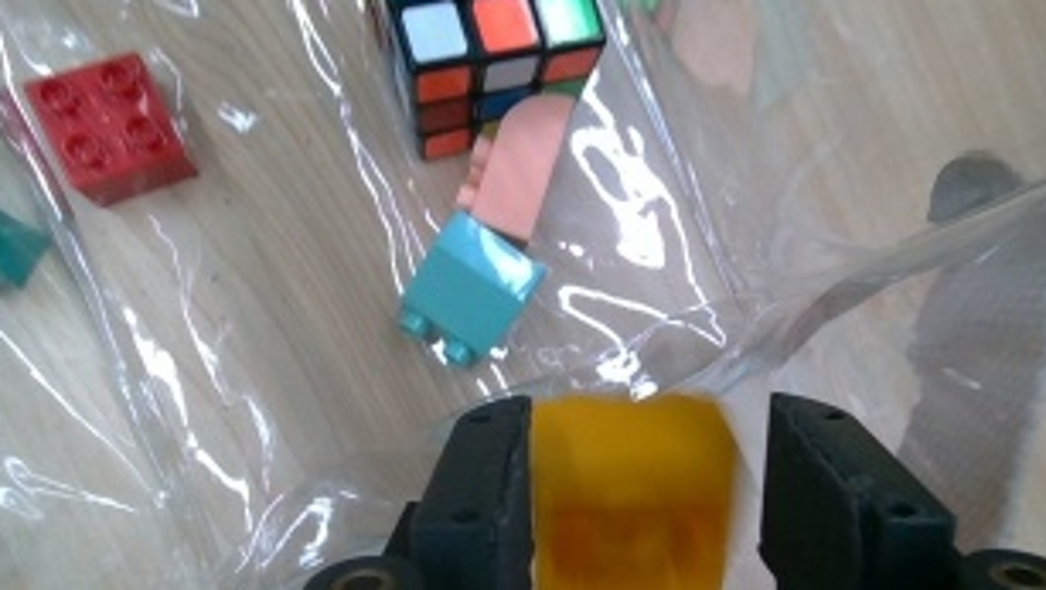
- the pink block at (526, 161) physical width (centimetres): 2.5
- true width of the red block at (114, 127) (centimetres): 3.1
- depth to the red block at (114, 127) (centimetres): 20.9
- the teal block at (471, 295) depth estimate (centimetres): 22.1
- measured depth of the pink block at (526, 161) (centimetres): 22.3
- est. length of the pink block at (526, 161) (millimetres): 42
